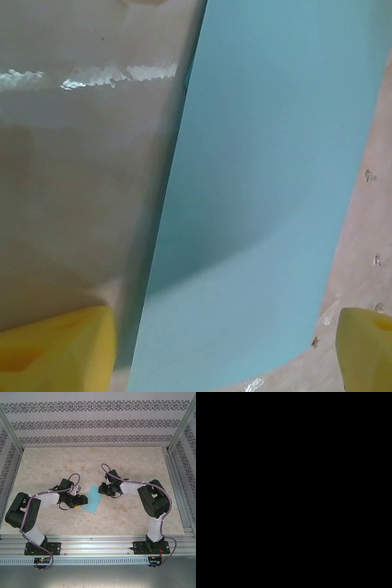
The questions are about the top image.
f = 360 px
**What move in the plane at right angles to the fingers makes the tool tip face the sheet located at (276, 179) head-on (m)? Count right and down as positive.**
[0.017, -0.021]

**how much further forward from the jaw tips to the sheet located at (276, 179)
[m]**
0.045

